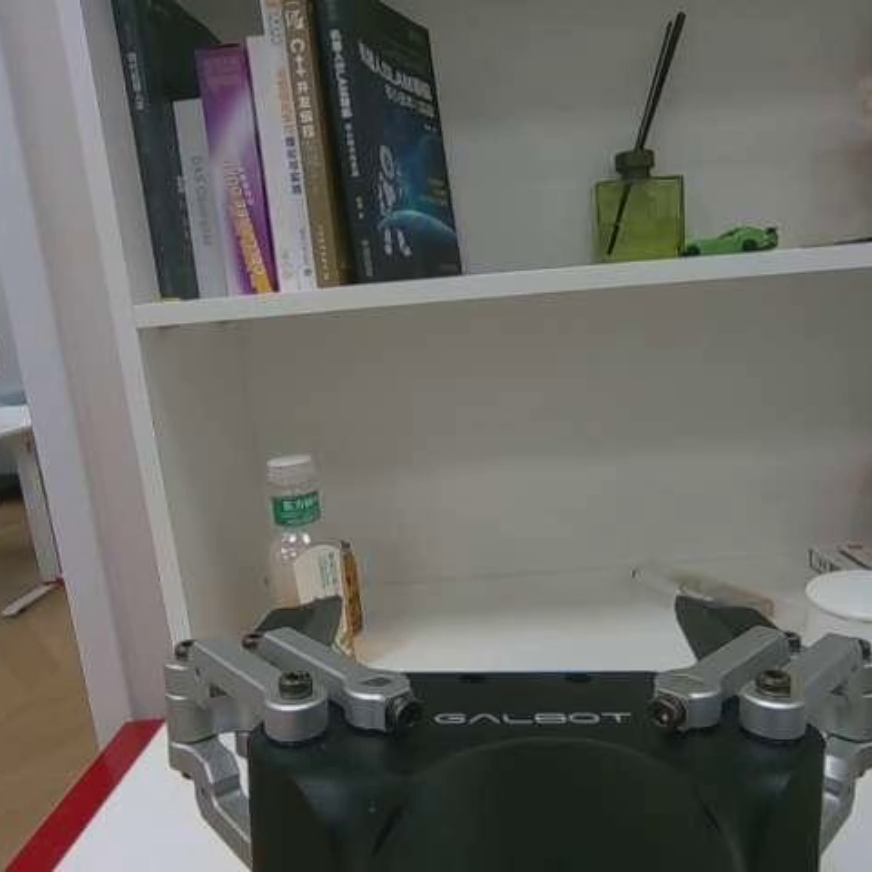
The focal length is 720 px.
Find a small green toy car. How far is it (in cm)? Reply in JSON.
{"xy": [738, 240], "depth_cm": 59.1}
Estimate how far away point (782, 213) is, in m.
0.77
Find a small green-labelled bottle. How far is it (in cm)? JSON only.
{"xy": [638, 204], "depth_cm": 73.3}
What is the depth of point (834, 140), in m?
0.76
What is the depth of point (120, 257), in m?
0.56
